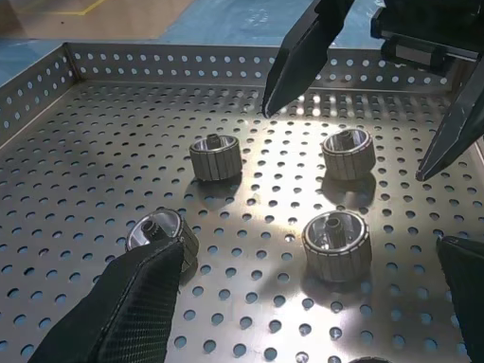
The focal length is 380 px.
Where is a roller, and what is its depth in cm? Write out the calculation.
Position in the image: (336, 245)
Opposite edges: (330, 212), (344, 283)
Size in the image = √((344 - 330)² + (283 - 212)²) = 72 px
Physical size ≈ 4.0 cm
Distance from the camera = focal length × physical size / size in the image = 380 × 4.0 / 72 = 21.1 cm
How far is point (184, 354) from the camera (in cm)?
18.0
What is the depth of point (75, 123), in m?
0.346
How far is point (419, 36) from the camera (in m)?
0.184
